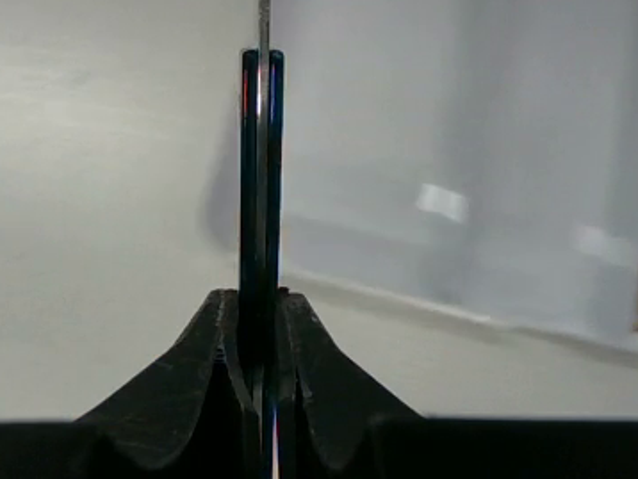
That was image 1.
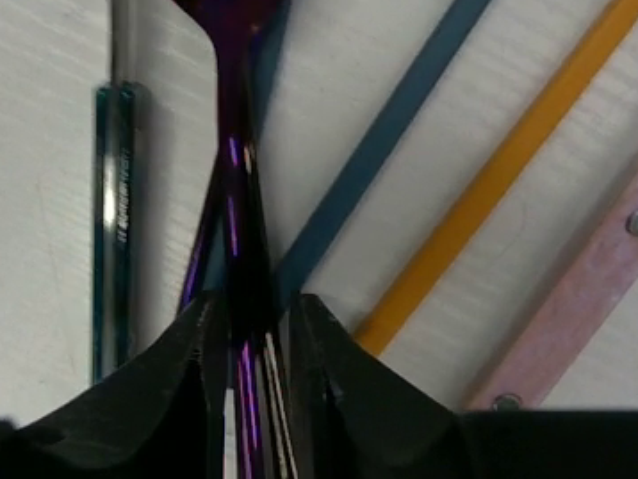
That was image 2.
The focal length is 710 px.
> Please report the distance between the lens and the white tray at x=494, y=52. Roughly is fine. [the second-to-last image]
~13 inches.
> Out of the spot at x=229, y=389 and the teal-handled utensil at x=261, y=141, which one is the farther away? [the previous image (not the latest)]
The teal-handled utensil at x=261, y=141.
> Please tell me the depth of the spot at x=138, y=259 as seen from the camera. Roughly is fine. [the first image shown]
~12 inches.
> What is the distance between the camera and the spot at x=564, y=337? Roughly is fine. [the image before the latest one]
~13 inches.
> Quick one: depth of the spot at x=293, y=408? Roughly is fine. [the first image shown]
~4 inches.
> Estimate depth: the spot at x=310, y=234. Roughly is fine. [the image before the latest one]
~13 inches.
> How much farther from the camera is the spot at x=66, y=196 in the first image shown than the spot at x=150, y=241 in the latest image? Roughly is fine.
6 inches.
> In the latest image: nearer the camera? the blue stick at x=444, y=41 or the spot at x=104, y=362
The blue stick at x=444, y=41.
